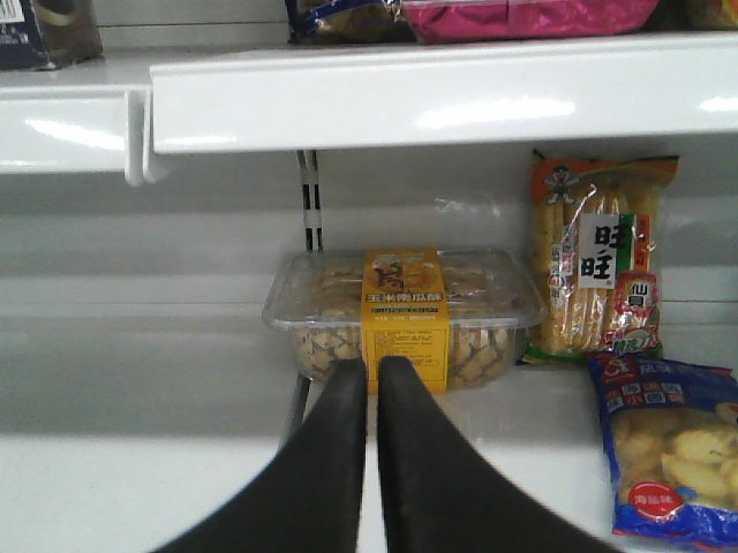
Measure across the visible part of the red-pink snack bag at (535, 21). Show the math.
Physical size ≈ 11.3 cm
Edges: (408, 21), (645, 21)
Size in pixels = 645 − 408 = 237 px
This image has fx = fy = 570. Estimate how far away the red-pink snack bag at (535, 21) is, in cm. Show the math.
Distance = focal length × physical size ÷ size in pixels = 570 × 11.3 ÷ 237 = 27.2 cm
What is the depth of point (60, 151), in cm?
22.1
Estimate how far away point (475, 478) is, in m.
0.074
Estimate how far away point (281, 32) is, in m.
0.537
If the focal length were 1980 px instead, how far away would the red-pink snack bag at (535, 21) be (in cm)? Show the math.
Distance = focal length × physical size ÷ size in pixels = 1980 × 11.3 ÷ 237 = 94.4 cm
